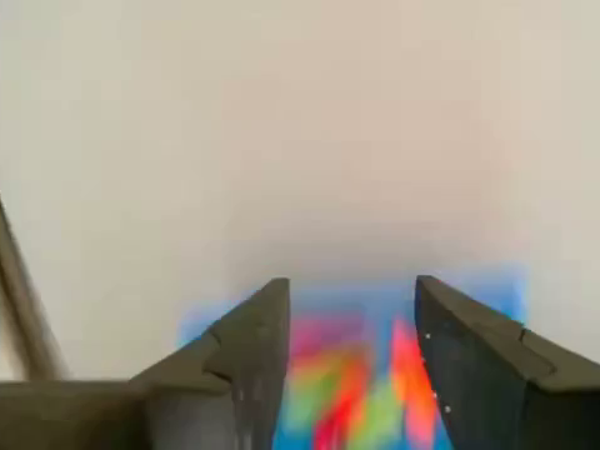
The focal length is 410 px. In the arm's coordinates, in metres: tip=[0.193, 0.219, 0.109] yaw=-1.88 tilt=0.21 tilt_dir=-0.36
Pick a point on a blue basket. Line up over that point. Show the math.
Blue basket: pixel (490, 294)
Spot straight below the gripper: (338, 227)
Gap right in the image ≈ 0.085 m
Gap up in the image ≈ -0.037 m
Image right, in the arm's axes = (cos(yaw), sin(yaw)) = (cos(-1.88), sin(-1.88)) = (-0.304, -0.953)
Image up, in the arm's axes = (-sin(yaw), cos(yaw)) = (0.953, -0.304)
Move = gap right × image right + gap up × image up = 0.085 × (-0.304, -0.953) + (-0.037) × (0.953, -0.304) = (-0.061, -0.070) m
Target = tip + move = (0.193, 0.219) + (-0.061, -0.070) = (0.132, 0.149) m
Distance to move = √((-0.061)² + (-0.070)²) = 0.093 m
Lined up before the move (within 0.02 m)? 0.093 ≥ 0.02, so no
